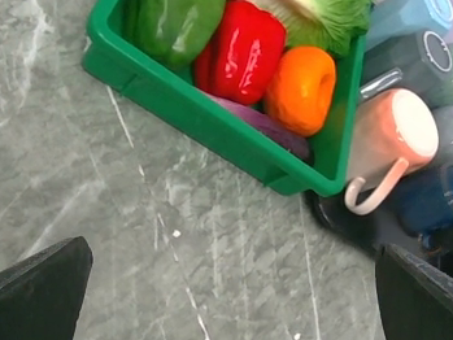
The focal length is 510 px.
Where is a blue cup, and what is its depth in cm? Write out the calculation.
Pixel: (435, 199)
Endpoints: (430, 168), (449, 226)
Apparent size = sqrt((449 - 430)^2 + (226 - 168)^2) = 61 px
Actual size ≈ 6.0 cm
Depth = focal length * actual size / apparent size = 510 * 6.0 / 61 = 50.2 cm
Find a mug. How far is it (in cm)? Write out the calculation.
Pixel: (395, 130)
Endpoints: (354, 119), (403, 175)
Apparent size = sqrt((403 - 354)^2 + (175 - 119)^2) = 74 px
Actual size ≈ 7.3 cm
Depth = focal length * actual size / apparent size = 510 * 7.3 / 74 = 50.3 cm
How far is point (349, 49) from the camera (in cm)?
53.2
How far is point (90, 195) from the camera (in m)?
0.366
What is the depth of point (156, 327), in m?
0.367
